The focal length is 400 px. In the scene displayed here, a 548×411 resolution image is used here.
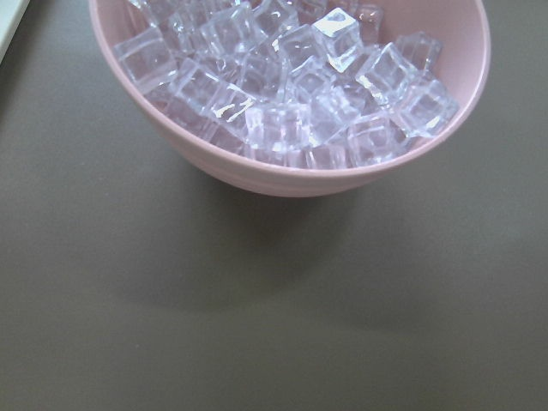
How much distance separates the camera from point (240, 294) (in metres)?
0.241

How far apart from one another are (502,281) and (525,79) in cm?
18.4

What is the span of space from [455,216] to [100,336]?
0.242 meters

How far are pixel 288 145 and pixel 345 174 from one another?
1.54 inches

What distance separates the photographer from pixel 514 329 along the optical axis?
0.847ft

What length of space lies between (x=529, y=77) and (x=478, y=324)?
22.3cm

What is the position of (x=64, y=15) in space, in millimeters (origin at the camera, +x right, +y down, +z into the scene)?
(-155, -140, 295)

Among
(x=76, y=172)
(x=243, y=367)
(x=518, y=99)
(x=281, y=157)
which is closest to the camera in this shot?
(x=281, y=157)

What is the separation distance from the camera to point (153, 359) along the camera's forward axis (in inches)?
8.69

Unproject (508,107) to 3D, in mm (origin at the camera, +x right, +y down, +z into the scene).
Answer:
(191, -80, 325)

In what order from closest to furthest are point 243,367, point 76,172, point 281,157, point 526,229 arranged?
point 281,157 < point 243,367 < point 76,172 < point 526,229

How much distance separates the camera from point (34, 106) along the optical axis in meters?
0.265

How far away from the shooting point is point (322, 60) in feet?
0.781

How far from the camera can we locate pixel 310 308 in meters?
0.244

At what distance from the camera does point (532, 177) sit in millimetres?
304

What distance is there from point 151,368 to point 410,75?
8.69 inches

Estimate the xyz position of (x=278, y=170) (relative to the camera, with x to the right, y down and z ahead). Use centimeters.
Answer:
(0.2, -1.5, 16.7)

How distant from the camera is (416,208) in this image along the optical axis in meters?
0.280

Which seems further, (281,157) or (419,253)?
(419,253)

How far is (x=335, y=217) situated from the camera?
26.8 centimetres

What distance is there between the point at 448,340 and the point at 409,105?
147mm

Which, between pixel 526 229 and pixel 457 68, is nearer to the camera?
pixel 457 68

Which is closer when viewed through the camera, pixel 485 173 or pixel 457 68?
pixel 457 68
